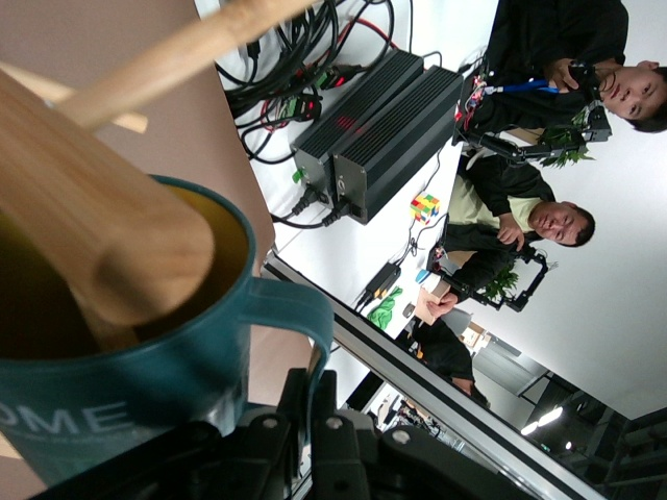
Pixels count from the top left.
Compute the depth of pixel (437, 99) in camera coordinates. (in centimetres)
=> 57.9 centimetres
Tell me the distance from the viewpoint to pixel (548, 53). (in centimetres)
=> 140.2 centimetres
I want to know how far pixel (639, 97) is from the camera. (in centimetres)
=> 125.5 centimetres
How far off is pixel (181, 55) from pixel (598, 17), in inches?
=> 66.3 inches
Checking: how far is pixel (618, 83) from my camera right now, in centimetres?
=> 128.5 centimetres
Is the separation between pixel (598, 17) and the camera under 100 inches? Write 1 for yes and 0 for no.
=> 1
